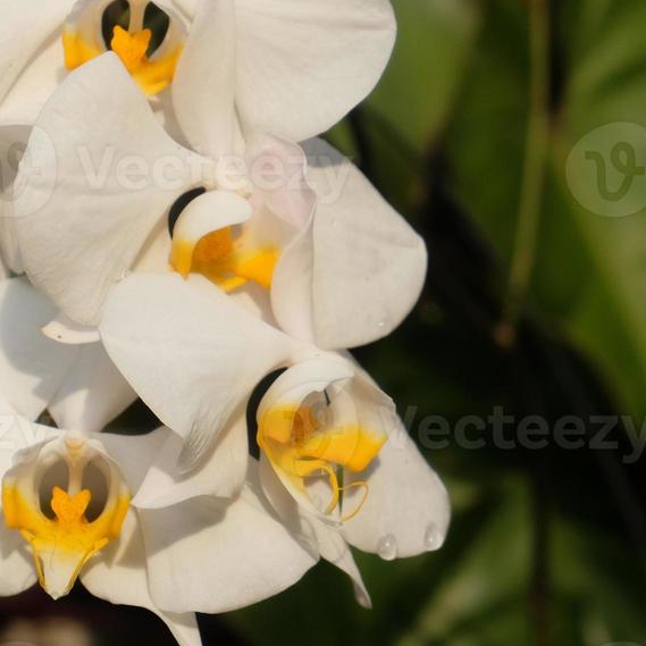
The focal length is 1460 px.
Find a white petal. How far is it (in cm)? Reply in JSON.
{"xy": [98, 185], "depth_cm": 27.4}
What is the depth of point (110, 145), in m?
0.277
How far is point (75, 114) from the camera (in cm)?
27.1
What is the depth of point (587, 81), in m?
0.577
